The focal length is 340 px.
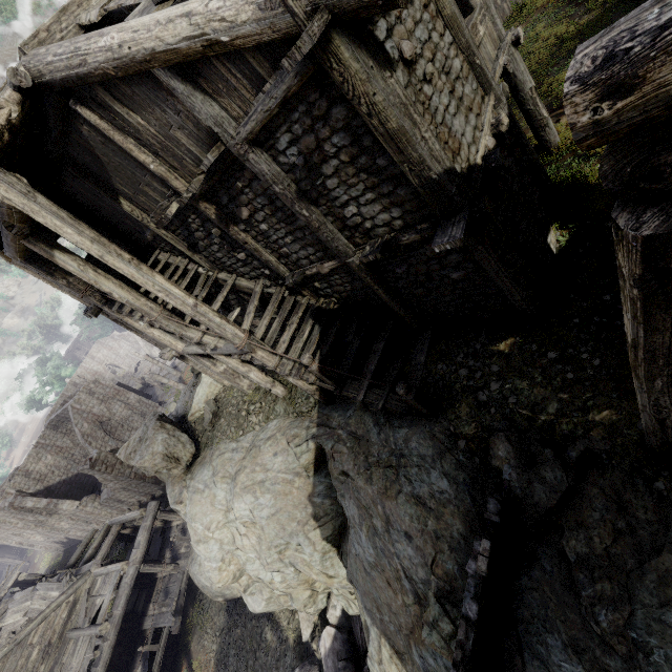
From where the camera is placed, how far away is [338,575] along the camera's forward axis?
29.5 ft

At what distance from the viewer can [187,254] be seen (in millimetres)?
9703

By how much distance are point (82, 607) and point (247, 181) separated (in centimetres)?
2039

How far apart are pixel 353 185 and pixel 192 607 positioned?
2210cm

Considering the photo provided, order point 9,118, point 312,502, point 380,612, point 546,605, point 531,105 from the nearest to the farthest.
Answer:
point 546,605, point 9,118, point 380,612, point 531,105, point 312,502

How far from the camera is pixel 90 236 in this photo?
6.21 metres

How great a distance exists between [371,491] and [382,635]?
266 centimetres

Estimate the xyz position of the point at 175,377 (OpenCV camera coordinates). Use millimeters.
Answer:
(-17484, 4529, 36688)

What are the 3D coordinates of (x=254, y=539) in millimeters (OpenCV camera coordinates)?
(-2643, 6600, 10914)

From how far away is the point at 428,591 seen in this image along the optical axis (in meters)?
5.59

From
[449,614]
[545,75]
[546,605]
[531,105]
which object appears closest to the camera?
[546,605]

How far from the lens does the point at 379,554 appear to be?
6887mm

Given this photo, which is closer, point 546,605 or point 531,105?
point 546,605

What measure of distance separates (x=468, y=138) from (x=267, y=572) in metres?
13.0

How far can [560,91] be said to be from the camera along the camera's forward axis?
9273 millimetres

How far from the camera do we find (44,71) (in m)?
5.63

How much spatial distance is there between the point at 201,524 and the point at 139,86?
507 inches

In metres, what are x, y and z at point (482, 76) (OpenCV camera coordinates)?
(2.46, -4.36, 5.64)

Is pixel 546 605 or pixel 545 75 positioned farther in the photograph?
pixel 545 75

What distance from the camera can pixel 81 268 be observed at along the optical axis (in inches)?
312

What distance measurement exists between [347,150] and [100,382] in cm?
3671

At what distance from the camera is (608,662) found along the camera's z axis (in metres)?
3.94

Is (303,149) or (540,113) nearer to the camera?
(303,149)
